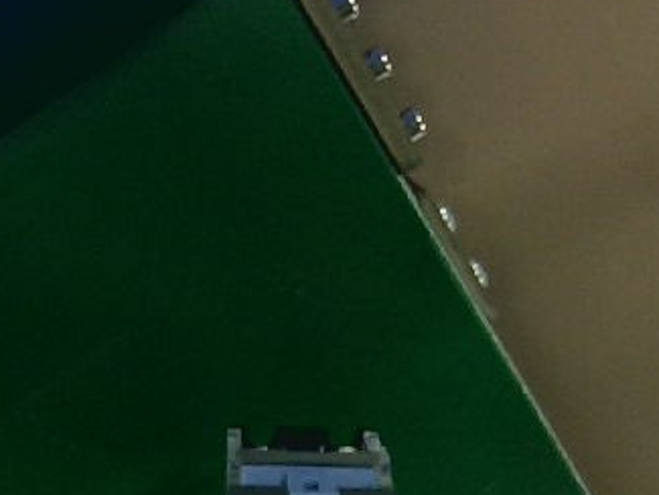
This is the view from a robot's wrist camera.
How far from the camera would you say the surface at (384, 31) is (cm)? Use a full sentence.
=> The distance between the lens and the surface at (384, 31) is 26.5 centimetres.
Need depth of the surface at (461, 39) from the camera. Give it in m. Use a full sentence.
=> The distance between the lens and the surface at (461, 39) is 0.266 metres.
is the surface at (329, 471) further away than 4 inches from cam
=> Yes.
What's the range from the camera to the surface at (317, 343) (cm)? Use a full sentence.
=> In camera coordinates, the surface at (317, 343) has a depth of 20.6 centimetres.
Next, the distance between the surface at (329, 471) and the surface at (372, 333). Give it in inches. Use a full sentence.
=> The surface at (329, 471) and the surface at (372, 333) sit about 1.8 inches from each other.
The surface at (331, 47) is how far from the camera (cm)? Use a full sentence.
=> The z-distance from the camera to the surface at (331, 47) is 19.5 centimetres.
